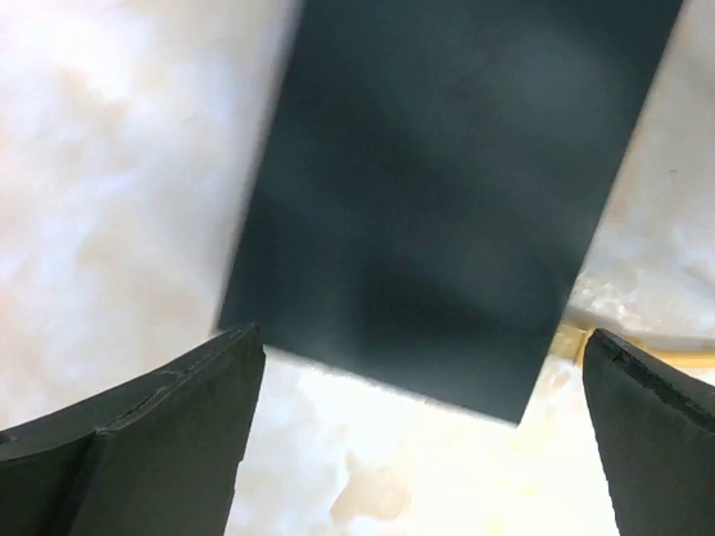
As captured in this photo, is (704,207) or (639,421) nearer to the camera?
(639,421)

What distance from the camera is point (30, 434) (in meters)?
0.085

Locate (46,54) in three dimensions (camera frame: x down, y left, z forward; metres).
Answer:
(-0.068, 0.098, 0.186)

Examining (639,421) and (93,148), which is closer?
(639,421)

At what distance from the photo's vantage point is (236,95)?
7.17 inches

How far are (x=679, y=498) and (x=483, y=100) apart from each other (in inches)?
4.91

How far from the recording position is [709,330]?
180mm

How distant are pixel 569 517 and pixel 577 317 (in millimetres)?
80

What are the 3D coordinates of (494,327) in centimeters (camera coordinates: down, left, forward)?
(2.0, -4.7, 18.6)

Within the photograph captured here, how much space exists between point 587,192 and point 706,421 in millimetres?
108

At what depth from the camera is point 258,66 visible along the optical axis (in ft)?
0.589

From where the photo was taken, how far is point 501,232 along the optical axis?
0.179 meters

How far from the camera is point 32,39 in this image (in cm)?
18.6

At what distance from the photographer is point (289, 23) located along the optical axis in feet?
0.576

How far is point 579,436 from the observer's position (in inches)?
7.63

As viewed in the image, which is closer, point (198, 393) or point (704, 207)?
point (198, 393)

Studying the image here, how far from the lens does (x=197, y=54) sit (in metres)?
0.181

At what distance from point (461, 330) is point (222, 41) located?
4.75 inches

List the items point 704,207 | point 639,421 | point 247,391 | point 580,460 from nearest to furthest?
1. point 639,421
2. point 247,391
3. point 704,207
4. point 580,460

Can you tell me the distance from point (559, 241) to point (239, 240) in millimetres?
107

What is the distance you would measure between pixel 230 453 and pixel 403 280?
0.263ft

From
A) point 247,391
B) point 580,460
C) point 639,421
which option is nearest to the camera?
point 639,421

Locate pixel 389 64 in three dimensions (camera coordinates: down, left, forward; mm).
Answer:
(-63, -10, 172)
